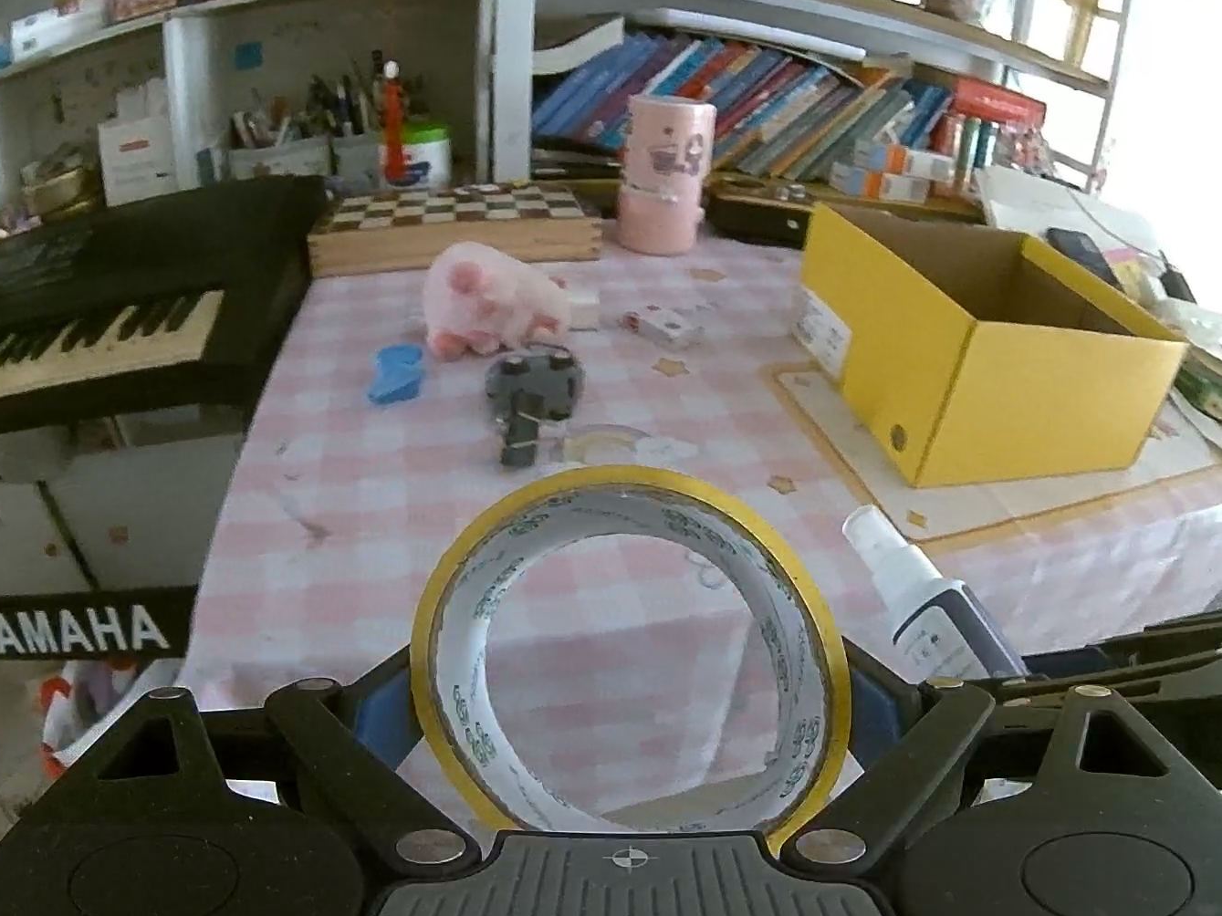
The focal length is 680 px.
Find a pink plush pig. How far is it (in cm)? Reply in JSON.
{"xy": [485, 299], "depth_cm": 44.2}
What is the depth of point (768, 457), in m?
0.412
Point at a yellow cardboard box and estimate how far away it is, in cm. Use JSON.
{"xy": [987, 361], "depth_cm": 34.5}
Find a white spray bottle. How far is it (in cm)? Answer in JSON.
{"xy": [942, 629], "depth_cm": 19.9}
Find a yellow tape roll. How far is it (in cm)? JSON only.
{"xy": [551, 514], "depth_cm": 12.9}
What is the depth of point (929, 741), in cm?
7.8
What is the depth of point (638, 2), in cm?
77.4
